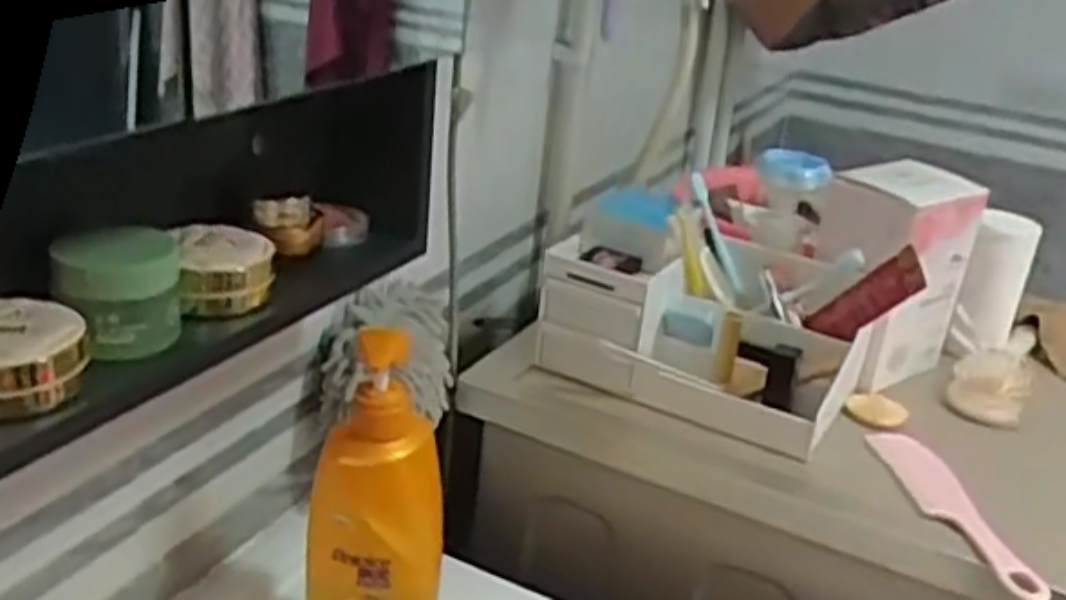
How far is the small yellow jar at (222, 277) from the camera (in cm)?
60.3
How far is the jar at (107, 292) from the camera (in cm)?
53.9
